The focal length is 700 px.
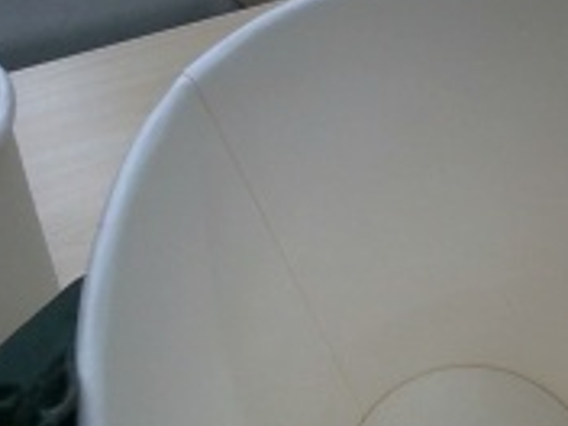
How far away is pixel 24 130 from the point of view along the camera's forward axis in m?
0.333

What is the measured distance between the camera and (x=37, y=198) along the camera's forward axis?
293mm

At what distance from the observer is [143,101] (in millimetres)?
342

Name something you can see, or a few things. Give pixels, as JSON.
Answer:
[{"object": "held cup", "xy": [482, 340]}]

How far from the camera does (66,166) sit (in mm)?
309

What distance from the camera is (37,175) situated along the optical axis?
0.305 meters

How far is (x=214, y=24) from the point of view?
39.9 centimetres

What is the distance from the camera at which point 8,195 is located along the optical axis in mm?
137
